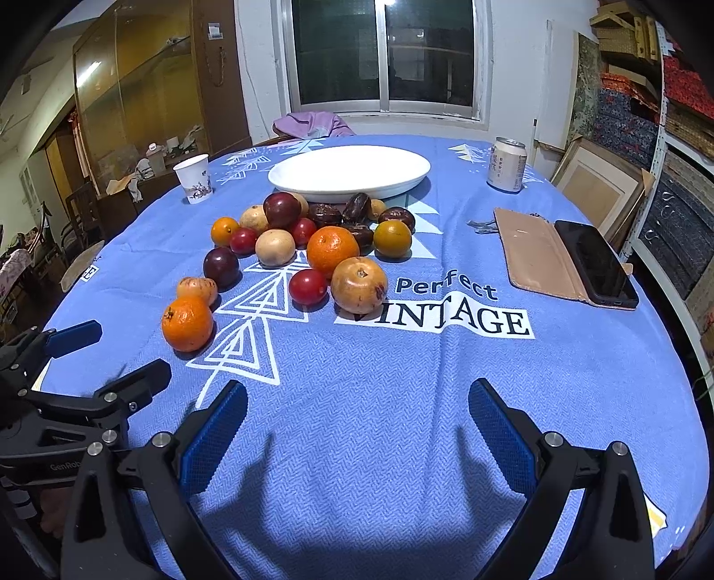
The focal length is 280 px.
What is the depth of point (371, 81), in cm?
120.1
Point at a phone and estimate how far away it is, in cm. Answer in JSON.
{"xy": [583, 252], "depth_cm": 25.4}
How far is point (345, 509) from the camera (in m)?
0.112
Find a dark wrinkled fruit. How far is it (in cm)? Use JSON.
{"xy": [323, 214], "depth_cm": 29.5}
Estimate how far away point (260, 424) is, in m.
0.149
